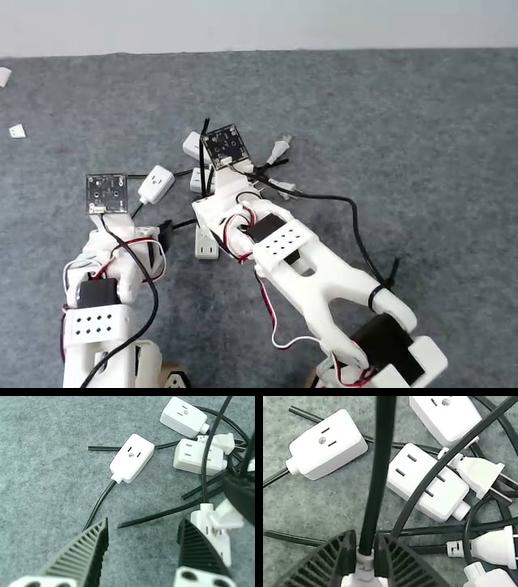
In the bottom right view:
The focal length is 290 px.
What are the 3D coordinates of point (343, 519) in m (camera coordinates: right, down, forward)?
(-0.034, 0.020, 0.204)

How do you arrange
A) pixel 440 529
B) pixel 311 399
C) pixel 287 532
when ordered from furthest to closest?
1. pixel 311 399
2. pixel 287 532
3. pixel 440 529

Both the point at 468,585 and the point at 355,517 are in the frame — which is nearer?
the point at 468,585

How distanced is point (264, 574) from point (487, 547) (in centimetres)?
15.3

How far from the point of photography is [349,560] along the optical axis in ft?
0.382

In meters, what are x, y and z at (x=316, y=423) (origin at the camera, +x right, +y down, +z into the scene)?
(-0.061, -0.057, 0.234)

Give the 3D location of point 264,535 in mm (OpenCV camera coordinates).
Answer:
(-94, 33, 209)

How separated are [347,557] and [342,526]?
0.089 meters

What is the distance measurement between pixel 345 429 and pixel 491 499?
0.108 m

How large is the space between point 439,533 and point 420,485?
36mm

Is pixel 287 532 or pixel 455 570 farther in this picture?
pixel 287 532

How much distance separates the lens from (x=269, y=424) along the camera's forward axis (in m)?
0.240

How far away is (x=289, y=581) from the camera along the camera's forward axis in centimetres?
9.4

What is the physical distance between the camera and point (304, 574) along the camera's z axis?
3.87 inches

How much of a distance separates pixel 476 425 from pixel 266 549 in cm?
16.9

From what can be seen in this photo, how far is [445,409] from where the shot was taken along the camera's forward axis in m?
0.197

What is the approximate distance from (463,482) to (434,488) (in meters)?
0.018

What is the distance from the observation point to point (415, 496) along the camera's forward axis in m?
0.177

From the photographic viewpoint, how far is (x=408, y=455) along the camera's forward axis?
19.2 centimetres

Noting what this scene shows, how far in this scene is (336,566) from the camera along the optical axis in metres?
0.105

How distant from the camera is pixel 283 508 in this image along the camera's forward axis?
0.217 metres

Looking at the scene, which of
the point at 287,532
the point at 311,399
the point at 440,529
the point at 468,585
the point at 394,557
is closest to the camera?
the point at 394,557
